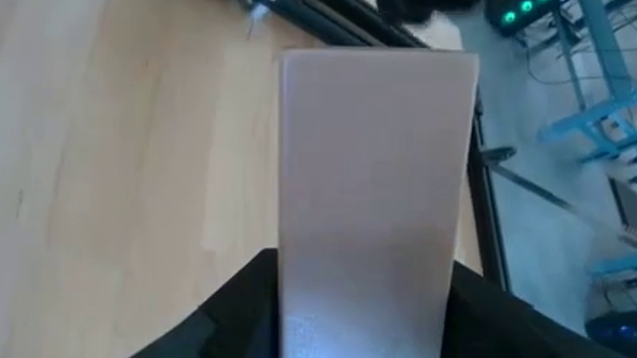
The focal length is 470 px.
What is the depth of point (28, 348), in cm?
22.9
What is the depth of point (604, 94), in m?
2.697
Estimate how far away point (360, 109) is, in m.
0.070
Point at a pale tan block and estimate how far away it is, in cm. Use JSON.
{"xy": [373, 219], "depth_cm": 7.4}
